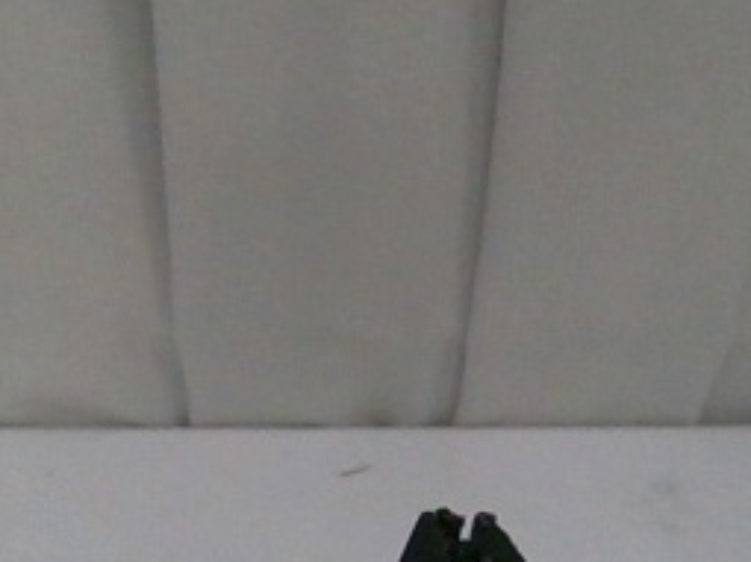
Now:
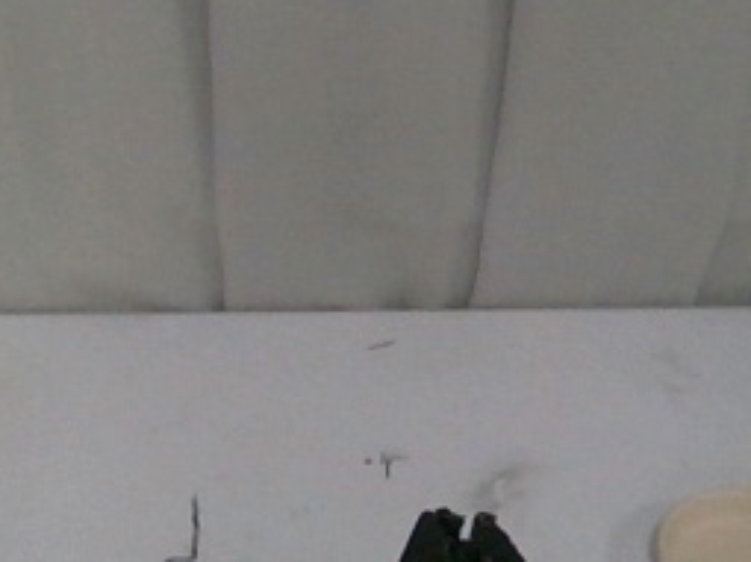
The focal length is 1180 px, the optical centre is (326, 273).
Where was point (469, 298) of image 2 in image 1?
[452, 415]
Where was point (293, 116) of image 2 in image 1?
[253, 233]
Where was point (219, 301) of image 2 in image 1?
[183, 416]
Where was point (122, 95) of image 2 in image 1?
[66, 210]
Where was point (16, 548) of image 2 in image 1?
out of view
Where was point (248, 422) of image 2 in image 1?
out of view
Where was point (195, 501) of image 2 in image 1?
out of view
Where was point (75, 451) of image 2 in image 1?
out of view
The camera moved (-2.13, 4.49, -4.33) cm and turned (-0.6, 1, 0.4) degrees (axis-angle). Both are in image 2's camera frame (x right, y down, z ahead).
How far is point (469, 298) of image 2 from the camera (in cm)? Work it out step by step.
Match in image 1: (452, 415)
Lens distortion: small
With the camera's turn undone = (452, 415) rotated by (0.6, -1, -0.4) degrees = (432, 401)
Disparity in y = 401 - 298 = 103 px
Pixels from centre = 401 - 273 = 128 px
Depth = (focal length * move down - pixels from centre * move ahead) / disparity = (1180 * 4.49 - 128 * (-4.33)) / 103 = (5298.2 - (-554.24)) / 103 = 5852.44 / 103 = 56.8 cm
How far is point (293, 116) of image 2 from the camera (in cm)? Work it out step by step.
Match in image 1: (253, 233)
Lens distortion: small
With the camera's turn undone = (253, 233) rotated by (0.6, -1, -0.4) degrees = (232, 221)
Disparity in y = 221 - 116 = 105 px
Pixels from centre = 221 - 273 = -52 px
Depth = (focal length * move down - pixels from centre * move ahead) / disparity = (1180 * 4.49 - (-52) * (-4.33)) / 105 = (5298.2 - 225.16) / 105 = 5073.04 / 105 = 48.3 cm
